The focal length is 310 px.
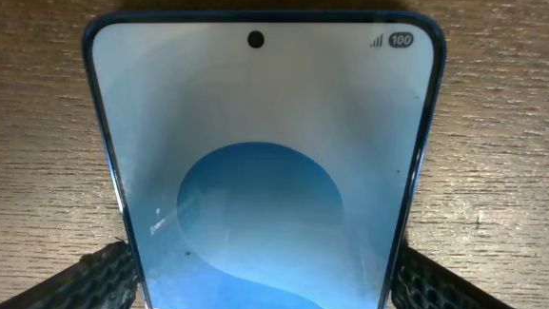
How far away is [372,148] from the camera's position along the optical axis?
71 mm

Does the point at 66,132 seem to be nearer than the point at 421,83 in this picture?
No

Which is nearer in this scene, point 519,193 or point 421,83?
point 421,83

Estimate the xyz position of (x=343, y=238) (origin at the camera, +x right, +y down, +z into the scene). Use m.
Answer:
(0.018, 0.022, 0.082)

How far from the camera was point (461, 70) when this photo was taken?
2.89 inches

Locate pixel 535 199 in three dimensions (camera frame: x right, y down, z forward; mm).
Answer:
(73, 13, 88)

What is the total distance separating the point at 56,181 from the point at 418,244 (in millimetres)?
112

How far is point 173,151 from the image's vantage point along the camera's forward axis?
0.238 ft

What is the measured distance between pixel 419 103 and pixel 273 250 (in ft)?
0.171

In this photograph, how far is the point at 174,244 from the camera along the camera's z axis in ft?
0.283

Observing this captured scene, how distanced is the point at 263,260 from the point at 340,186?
3.1 centimetres

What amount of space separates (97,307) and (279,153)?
0.063 metres

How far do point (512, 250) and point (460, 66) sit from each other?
2.46 inches

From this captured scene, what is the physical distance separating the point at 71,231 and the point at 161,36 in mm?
76

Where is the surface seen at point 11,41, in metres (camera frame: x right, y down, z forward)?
(-0.065, -0.028, 0.074)

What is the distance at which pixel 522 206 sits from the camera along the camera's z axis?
8.9 centimetres

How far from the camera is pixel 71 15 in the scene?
71 mm

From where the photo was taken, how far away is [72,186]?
3.63 inches

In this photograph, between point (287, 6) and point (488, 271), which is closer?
point (287, 6)

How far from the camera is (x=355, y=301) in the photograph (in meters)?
0.093

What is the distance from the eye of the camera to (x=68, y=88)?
7.9cm
